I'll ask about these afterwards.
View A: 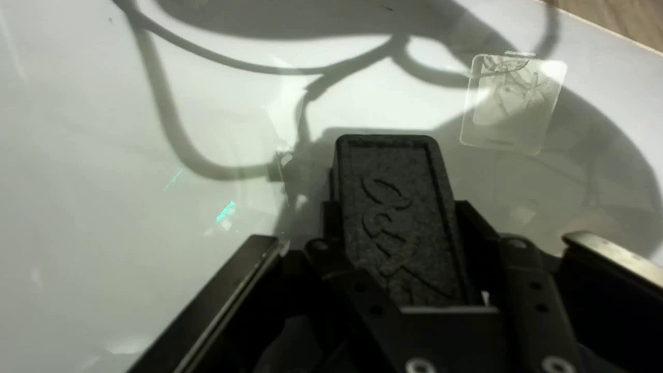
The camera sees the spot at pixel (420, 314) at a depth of nine centimetres.
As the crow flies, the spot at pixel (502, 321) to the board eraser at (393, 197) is seven centimetres.
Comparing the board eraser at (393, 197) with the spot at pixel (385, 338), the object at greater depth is the board eraser at (393, 197).
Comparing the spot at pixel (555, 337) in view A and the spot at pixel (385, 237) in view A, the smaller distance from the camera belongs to the spot at pixel (555, 337) in view A.
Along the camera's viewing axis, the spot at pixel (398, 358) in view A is seven centimetres out.
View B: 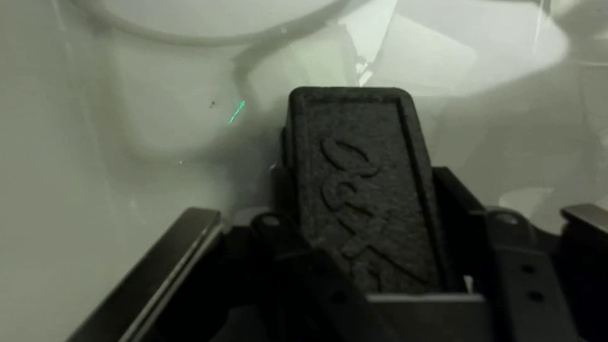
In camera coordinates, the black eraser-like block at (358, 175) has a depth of fifteen centimetres.
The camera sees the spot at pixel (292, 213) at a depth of fourteen centimetres.
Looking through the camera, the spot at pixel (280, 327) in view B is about eleven centimetres away.
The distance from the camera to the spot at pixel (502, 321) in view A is nine centimetres.
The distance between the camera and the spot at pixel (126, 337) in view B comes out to eight centimetres.
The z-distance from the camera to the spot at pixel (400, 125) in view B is seventeen centimetres.
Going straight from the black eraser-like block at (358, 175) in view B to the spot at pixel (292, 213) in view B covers three centimetres.
